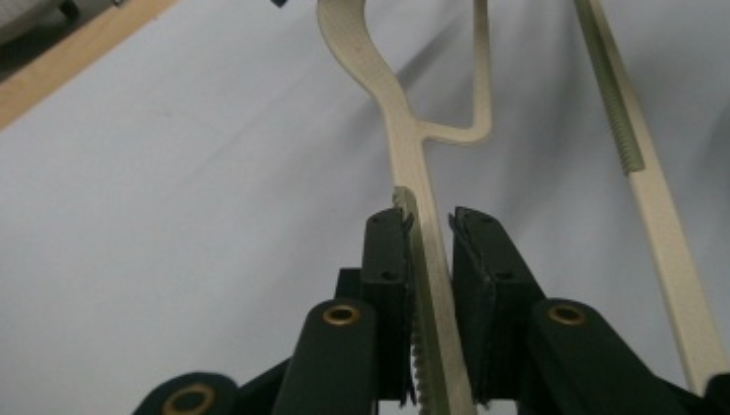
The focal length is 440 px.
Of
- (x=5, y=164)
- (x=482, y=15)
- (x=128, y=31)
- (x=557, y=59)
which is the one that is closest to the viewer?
(x=557, y=59)

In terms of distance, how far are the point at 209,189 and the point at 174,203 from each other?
20 mm

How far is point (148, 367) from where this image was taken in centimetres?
19.8

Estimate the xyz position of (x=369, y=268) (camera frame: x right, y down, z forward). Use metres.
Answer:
(0.001, 0.012, 0.083)

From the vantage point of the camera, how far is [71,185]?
0.884 ft

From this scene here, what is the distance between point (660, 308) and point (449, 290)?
0.12m

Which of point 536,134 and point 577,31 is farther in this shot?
point 577,31

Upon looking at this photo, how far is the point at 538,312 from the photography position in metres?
0.07

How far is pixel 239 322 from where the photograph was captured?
200 millimetres

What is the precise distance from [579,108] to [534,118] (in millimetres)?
23

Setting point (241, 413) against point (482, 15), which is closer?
point (241, 413)

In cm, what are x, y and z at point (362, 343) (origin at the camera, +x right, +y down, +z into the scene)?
(0.0, 2.0, 6.6)

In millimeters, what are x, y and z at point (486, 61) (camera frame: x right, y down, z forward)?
(68, -81, 244)

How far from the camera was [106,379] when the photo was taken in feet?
0.66

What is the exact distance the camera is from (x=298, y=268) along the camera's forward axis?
0.21 m

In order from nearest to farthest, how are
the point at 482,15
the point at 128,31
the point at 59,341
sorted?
the point at 59,341, the point at 482,15, the point at 128,31

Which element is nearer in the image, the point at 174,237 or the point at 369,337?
the point at 369,337

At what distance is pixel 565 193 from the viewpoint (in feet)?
0.65

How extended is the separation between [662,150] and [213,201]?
8.87 inches

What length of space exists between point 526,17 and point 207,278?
0.23 meters

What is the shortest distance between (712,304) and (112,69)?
0.38 meters

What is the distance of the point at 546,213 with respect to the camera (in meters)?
0.20

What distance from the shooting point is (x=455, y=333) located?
0.290ft
